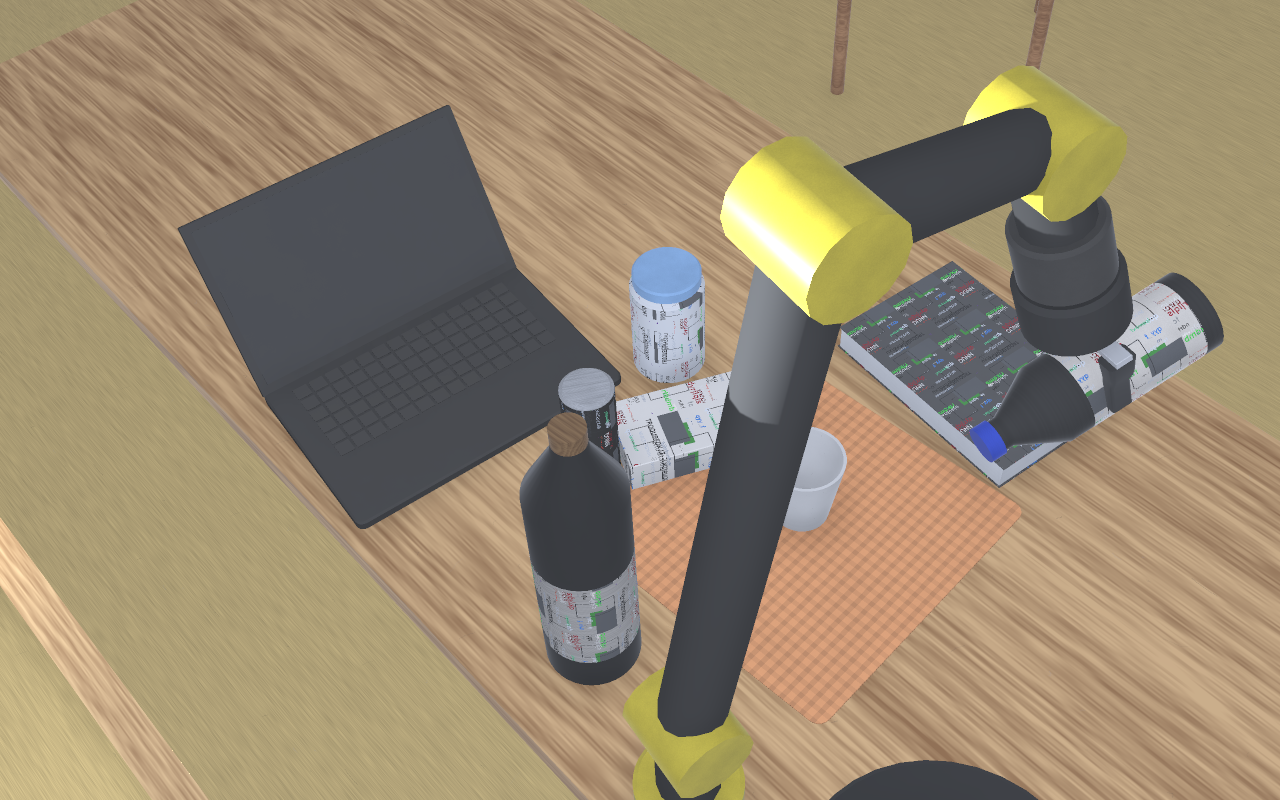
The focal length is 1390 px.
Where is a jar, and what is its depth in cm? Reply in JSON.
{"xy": [667, 314], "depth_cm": 138.9}
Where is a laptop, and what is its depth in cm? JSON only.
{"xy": [388, 316], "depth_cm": 152.1}
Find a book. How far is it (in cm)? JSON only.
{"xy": [948, 360], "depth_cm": 144.2}
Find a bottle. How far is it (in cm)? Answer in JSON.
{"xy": [1077, 381], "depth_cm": 104.1}
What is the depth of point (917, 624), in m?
1.273
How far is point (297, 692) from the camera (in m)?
2.034
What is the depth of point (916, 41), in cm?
300.5
